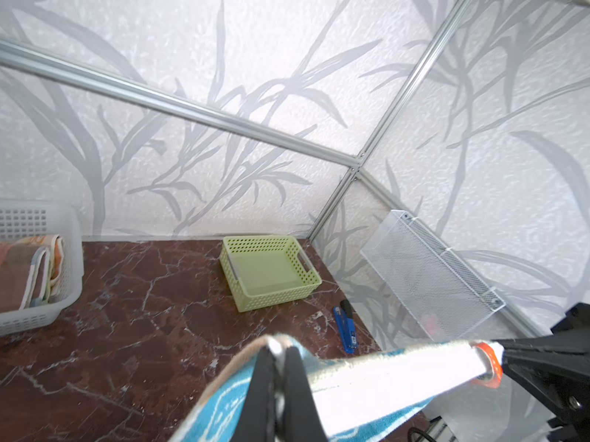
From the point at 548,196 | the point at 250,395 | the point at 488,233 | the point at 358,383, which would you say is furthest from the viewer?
the point at 488,233

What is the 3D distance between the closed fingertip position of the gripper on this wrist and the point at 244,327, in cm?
62.2

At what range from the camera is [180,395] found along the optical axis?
484 mm

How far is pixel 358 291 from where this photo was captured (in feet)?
3.29

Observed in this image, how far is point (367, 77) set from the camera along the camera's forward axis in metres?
0.78

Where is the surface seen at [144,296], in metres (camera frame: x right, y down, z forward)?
(-0.367, 0.173, 0.588)

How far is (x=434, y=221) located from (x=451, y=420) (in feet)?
1.82

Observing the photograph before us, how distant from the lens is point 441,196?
2.623ft

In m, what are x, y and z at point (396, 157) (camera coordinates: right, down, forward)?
(0.360, -0.212, 0.908)

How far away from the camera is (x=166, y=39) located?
18.68 inches

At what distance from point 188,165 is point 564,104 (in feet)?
3.06

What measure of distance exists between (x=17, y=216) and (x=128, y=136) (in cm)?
27.2

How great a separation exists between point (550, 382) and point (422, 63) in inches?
34.87

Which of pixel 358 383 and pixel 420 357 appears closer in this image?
pixel 358 383

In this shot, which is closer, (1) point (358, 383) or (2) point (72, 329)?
(1) point (358, 383)

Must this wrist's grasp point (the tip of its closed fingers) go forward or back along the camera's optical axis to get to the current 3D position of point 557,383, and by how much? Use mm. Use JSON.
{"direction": "forward", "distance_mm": 128}

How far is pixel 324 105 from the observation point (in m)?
0.77

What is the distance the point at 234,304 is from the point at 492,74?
0.94 meters

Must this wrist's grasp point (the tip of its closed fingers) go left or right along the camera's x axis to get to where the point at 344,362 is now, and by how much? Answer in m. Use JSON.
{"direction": "right", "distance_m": 0.028}

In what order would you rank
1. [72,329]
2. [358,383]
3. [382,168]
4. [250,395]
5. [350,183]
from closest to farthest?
[250,395], [358,383], [72,329], [382,168], [350,183]

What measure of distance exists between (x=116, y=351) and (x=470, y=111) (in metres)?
1.06

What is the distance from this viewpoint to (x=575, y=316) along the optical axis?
0.24 metres

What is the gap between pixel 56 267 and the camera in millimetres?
478

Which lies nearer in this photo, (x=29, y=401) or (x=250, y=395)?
(x=250, y=395)

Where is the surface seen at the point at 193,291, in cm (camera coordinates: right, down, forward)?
(-27.7, 18.0, 66.2)

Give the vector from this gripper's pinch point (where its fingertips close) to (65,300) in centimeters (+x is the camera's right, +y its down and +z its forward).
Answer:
(-39.2, 7.9, 31.5)

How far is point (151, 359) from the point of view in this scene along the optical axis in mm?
502
